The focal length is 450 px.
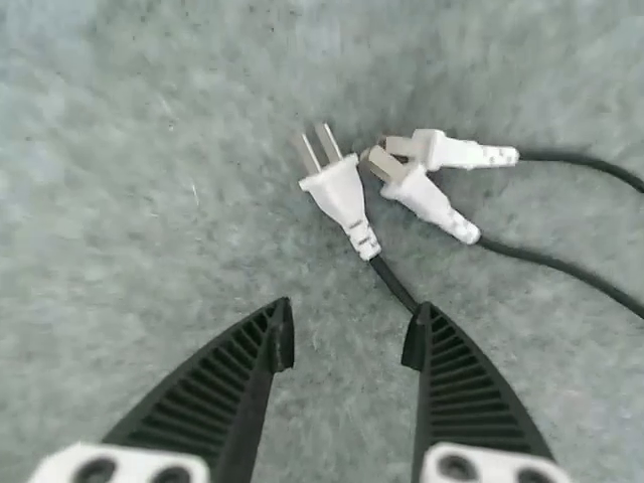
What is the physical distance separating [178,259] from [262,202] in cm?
4.0

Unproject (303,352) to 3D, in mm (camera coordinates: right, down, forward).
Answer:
(-11, 44, 180)

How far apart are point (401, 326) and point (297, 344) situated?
4.2 centimetres

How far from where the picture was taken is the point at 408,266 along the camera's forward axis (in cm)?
18.3

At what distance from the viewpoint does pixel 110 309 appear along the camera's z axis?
0.178m

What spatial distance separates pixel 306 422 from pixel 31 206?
13.7 centimetres

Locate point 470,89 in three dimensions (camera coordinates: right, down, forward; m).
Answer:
(0.057, -0.063, 0.186)

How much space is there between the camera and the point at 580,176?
187 mm

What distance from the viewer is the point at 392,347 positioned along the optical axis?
0.181 m

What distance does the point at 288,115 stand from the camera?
0.183 meters

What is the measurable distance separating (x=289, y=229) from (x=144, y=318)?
0.218ft

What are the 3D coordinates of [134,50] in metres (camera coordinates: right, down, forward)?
(-0.079, -0.077, 0.182)

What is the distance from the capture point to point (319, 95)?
0.604ft

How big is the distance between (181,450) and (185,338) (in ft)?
0.346

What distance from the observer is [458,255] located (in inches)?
7.24

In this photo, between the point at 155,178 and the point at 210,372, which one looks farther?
the point at 155,178

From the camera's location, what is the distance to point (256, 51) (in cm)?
18.4

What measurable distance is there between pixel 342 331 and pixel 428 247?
0.048 metres

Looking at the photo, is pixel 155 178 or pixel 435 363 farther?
pixel 155 178

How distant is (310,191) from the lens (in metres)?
0.170

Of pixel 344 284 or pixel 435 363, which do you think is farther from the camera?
pixel 344 284
